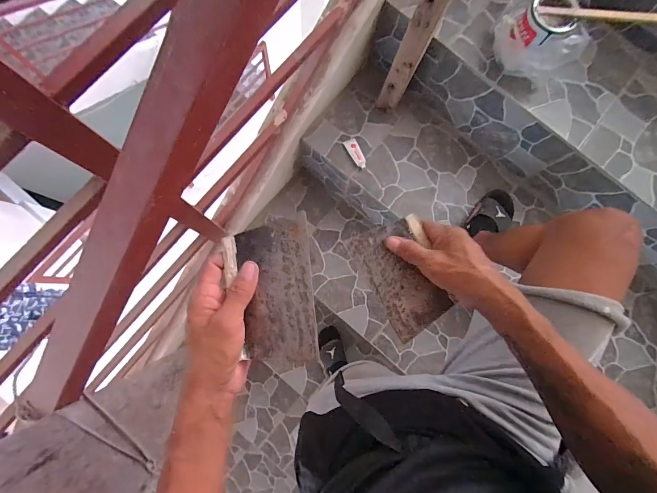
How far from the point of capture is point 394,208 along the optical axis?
0.927 meters

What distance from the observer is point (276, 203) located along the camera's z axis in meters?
1.118

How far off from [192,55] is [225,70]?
0.032 metres

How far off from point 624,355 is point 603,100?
0.664 meters

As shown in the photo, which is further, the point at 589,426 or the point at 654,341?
the point at 654,341

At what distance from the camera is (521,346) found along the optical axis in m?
0.332

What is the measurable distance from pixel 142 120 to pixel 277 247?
166 mm

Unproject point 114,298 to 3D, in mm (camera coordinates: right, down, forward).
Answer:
(-250, 61, 385)

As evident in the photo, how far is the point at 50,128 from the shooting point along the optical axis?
1.245ft

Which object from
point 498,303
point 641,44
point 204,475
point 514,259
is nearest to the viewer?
point 204,475

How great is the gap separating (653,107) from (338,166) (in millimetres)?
743

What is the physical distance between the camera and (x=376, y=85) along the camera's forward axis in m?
0.950

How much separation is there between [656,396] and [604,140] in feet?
2.367

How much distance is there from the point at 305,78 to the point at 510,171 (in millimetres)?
614

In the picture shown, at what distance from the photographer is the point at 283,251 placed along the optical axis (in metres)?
0.320

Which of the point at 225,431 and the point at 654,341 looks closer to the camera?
the point at 225,431

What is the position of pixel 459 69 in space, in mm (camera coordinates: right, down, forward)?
(314, -427, 794)

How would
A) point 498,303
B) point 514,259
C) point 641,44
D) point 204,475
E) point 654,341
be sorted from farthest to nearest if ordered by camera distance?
point 654,341
point 641,44
point 514,259
point 498,303
point 204,475

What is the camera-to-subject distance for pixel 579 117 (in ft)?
2.435

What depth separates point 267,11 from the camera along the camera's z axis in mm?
291

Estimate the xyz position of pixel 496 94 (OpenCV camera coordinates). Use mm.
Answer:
(394, -356, 774)

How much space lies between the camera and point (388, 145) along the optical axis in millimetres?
949

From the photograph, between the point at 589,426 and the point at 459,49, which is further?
the point at 459,49
